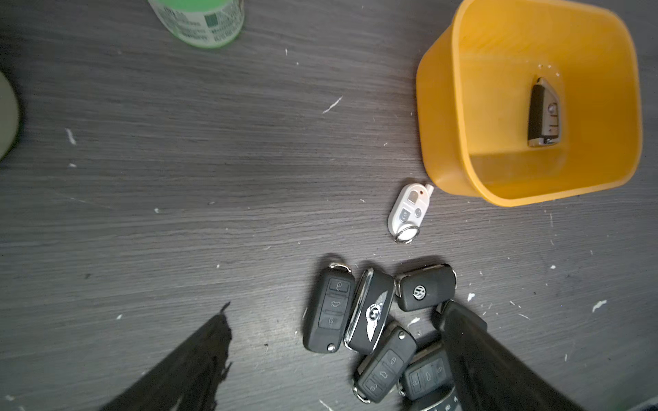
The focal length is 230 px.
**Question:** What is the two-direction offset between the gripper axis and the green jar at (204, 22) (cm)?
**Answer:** left: 8.6cm, then up: 11.7cm

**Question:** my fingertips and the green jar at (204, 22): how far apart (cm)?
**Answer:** 19.0cm

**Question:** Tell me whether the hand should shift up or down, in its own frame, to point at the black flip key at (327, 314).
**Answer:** down

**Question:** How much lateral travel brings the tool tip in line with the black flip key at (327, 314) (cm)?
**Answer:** left: 0.5cm

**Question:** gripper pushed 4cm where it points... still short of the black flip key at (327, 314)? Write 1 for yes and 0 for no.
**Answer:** 1

